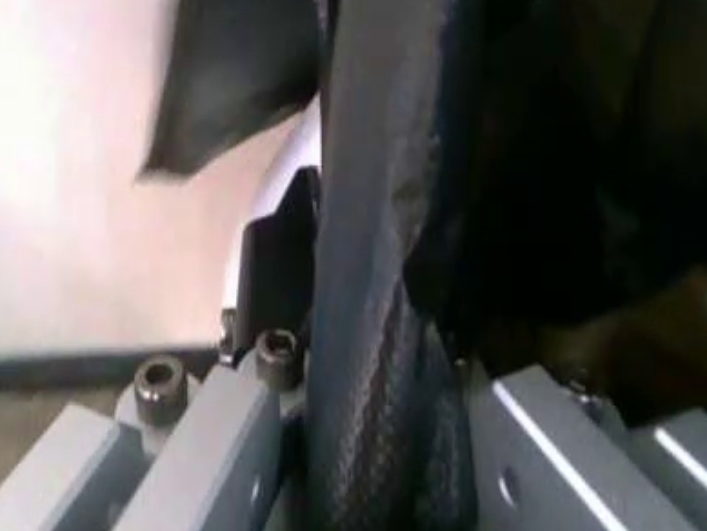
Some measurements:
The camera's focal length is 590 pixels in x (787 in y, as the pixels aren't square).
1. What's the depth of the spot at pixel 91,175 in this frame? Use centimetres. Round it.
Roughly 34 centimetres from the viewpoint.
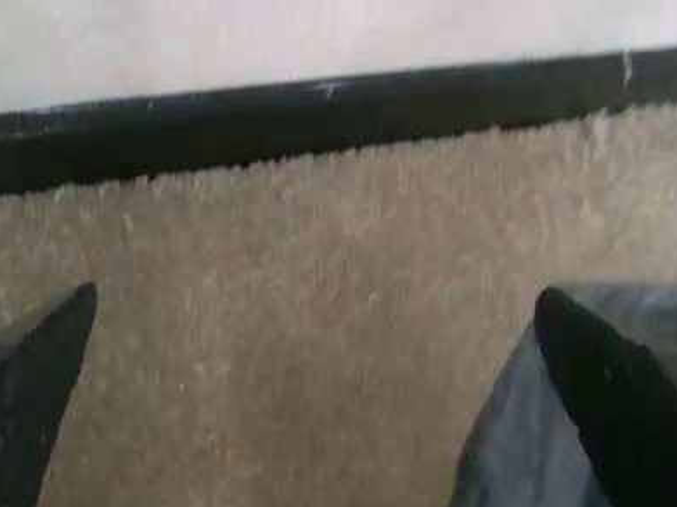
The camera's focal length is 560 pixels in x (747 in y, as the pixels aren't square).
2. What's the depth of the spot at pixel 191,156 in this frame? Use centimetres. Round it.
Roughly 34 centimetres from the viewpoint.
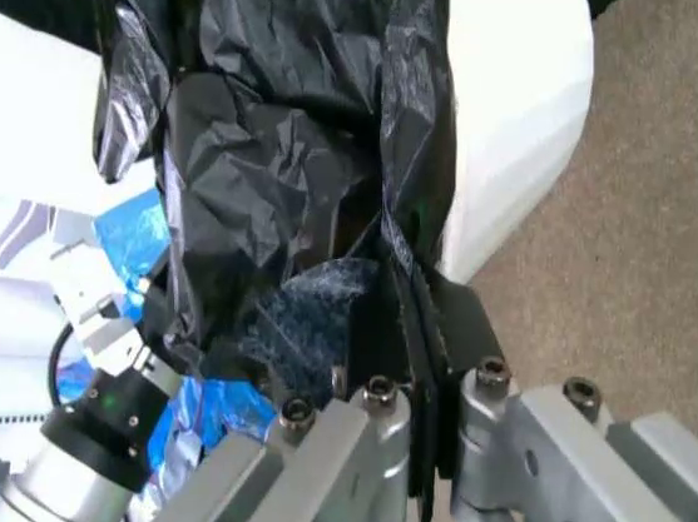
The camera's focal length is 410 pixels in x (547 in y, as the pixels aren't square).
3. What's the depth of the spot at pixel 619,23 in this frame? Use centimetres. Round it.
Roughly 52 centimetres from the viewpoint.
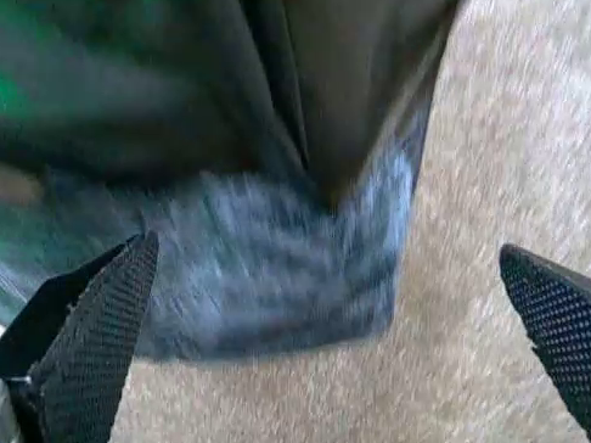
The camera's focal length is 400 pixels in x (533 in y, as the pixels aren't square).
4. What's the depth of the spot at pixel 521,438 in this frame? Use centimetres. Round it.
Roughly 21 centimetres from the viewpoint.
